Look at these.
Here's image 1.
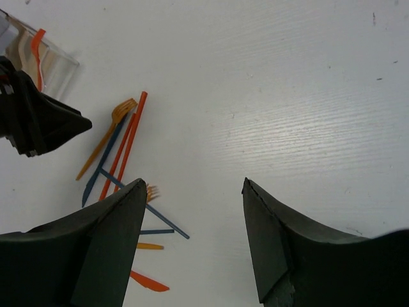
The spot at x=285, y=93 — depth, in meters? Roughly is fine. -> Around 0.30 m
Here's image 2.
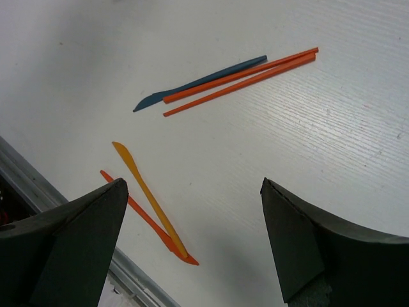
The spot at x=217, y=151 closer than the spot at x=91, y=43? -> Yes
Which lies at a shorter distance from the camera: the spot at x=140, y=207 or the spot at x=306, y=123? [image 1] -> The spot at x=140, y=207
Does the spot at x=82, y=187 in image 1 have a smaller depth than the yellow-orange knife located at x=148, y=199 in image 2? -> No
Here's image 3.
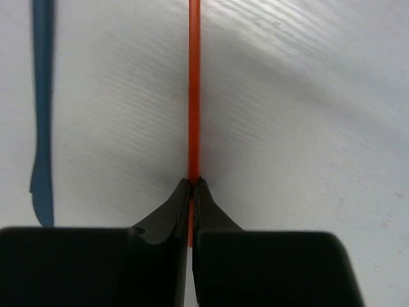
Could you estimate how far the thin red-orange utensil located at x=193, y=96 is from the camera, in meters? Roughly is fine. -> Around 0.13 m
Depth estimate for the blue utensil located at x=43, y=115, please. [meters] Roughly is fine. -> Around 0.14 m
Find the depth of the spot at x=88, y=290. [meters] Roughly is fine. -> Around 0.03 m
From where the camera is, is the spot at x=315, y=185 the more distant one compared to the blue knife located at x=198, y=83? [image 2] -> No
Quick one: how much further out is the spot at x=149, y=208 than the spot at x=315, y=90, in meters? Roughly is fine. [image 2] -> Around 0.07 m
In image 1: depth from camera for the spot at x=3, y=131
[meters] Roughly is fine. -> Around 0.28 m
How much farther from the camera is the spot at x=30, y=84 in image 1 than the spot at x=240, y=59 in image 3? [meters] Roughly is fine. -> 0.15 m
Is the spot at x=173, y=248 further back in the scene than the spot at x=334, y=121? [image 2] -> Yes
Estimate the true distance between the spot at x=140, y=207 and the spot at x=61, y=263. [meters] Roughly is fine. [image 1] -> Around 0.07 m
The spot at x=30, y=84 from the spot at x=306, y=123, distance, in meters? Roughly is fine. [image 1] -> Around 0.31 m
